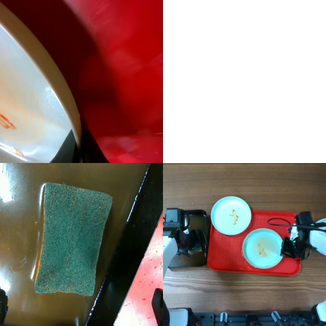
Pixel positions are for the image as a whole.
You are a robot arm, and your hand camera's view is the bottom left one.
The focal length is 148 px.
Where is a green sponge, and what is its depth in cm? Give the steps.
Location: (72, 237)
Edges: (68, 292), (78, 187)
Apparent size = √((78 - 68)² + (292 - 187)²) = 105 px
True size ≈ 10.3 cm
Distance from the camera = focal length · true size / apparent size = 148 · 10.3 / 105 = 14.5 cm
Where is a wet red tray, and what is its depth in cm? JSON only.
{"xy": [160, 271], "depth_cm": 17.4}
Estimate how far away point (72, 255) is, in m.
0.14
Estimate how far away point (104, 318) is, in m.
0.15
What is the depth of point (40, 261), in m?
0.14
